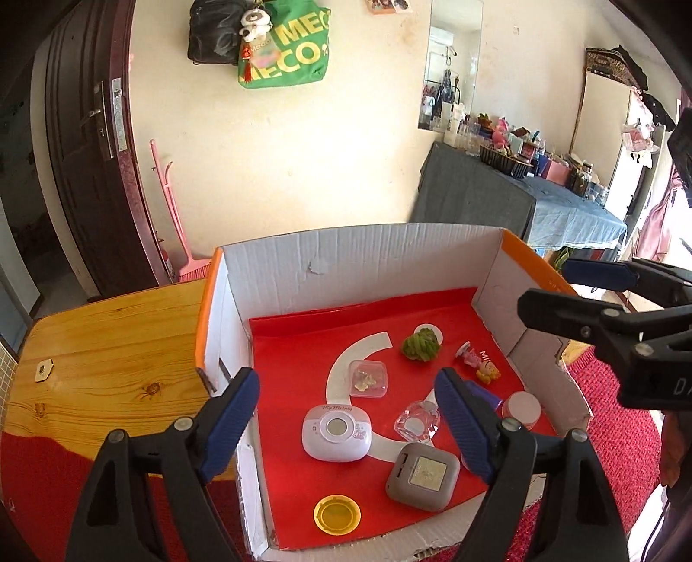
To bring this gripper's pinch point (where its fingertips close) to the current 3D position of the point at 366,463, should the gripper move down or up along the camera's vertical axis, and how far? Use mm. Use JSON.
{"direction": "down", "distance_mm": 88}

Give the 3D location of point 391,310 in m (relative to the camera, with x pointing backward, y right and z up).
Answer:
(-0.263, 0.045, -0.011)

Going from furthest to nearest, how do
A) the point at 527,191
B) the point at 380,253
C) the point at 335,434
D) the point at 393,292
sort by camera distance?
the point at 527,191 → the point at 393,292 → the point at 380,253 → the point at 335,434

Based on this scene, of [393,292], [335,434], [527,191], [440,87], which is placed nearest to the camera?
[335,434]

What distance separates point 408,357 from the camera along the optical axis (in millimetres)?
243

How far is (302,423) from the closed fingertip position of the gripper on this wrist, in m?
0.10

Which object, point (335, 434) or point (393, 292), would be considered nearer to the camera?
point (335, 434)

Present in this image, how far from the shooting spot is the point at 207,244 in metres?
1.14

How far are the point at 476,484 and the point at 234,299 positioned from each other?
0.25m

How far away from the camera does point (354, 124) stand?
918mm

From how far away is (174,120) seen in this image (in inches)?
27.31

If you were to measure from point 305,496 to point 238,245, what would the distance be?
18.9cm

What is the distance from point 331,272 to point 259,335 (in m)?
0.09

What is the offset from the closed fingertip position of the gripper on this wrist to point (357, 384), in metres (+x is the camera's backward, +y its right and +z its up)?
(-0.091, 0.010, -0.039)

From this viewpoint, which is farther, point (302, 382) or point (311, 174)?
point (311, 174)

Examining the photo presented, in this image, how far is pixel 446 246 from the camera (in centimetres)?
22.3

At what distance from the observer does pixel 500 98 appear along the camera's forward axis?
2.806 feet

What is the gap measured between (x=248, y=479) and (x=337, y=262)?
0.18 meters

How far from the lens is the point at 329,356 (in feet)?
0.79

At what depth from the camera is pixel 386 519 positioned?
0.14m

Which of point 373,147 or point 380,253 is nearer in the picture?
point 380,253

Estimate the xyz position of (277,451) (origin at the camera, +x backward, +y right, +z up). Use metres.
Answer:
(-0.174, -0.053, -0.116)

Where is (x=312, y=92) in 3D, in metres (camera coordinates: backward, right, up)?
(-0.782, -0.132, 0.796)

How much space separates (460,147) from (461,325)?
1.13 m

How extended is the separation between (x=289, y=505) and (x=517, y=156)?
125.7 cm

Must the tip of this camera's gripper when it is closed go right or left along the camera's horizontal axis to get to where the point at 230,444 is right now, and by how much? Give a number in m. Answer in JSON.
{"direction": "left", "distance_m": 0.038}

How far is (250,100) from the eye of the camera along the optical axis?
744 millimetres
